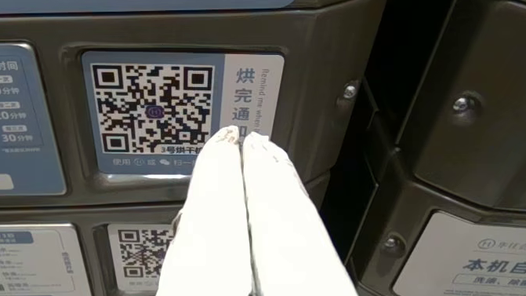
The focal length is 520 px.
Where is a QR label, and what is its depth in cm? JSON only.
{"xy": [139, 241], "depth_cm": 35.5}
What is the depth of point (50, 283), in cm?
38.1
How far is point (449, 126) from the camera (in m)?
0.31
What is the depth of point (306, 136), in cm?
29.6
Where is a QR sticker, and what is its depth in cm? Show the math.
Position in the image: (152, 96)
Edges: (96, 108), (212, 108)
Size in the image = 212 - 96 = 116 px
Physical size ≈ 6.0 cm
Depth = focal length * physical size / size in the image = 520 * 6.0 / 116 = 26.9 cm
